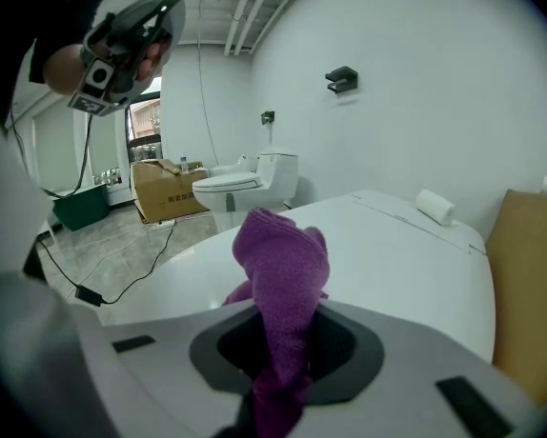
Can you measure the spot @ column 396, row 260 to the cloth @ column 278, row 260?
It's about 189 millimeters.
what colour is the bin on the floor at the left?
dark green
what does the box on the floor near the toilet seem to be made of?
it looks like it's made of cardboard.
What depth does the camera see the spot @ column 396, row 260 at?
It's roughly 156 millimeters from the lens.
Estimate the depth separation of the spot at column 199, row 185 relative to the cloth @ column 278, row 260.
Approximately 776 millimeters.
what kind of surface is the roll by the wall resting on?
it's resting on a smooth white tabletop.
